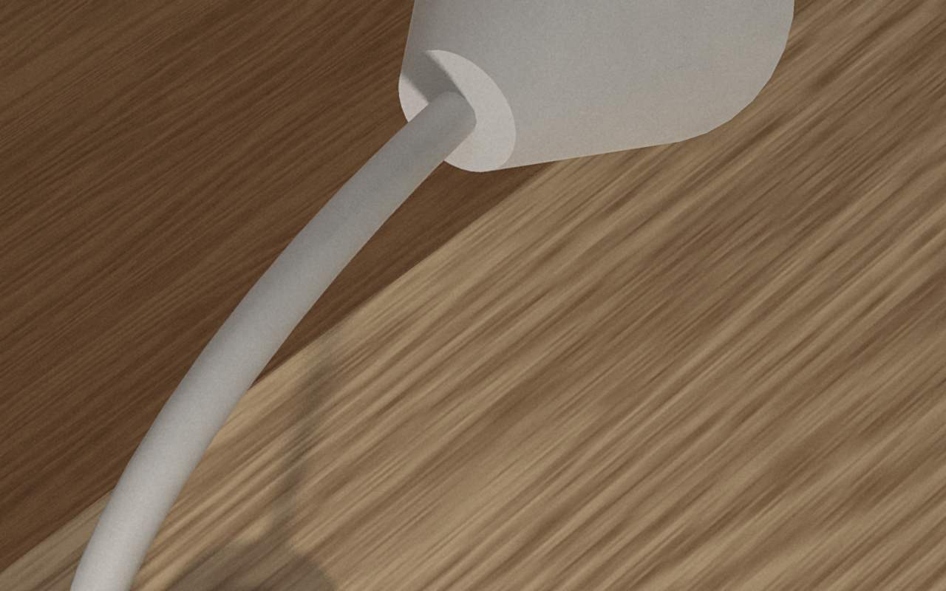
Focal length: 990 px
please estimate depth for the surface at (406,74)
A) 11.2 in
B) 2.7 in
C) 22.7 in
D) 5.5 in
Answer:
A
Which is farther from the spot the photo was taken from, the surface at (690,111) or the surface at (0,164)?
A) the surface at (0,164)
B) the surface at (690,111)
Answer:
A
Distance from camera to the surface at (596,84): does it exceed 6.1 in?
A) Yes
B) No
Answer:
A
please estimate depth for the surface at (494,322)
A) 79.3 in
B) 15.0 in
C) 45.5 in
D) 26.1 in
Answer:
D
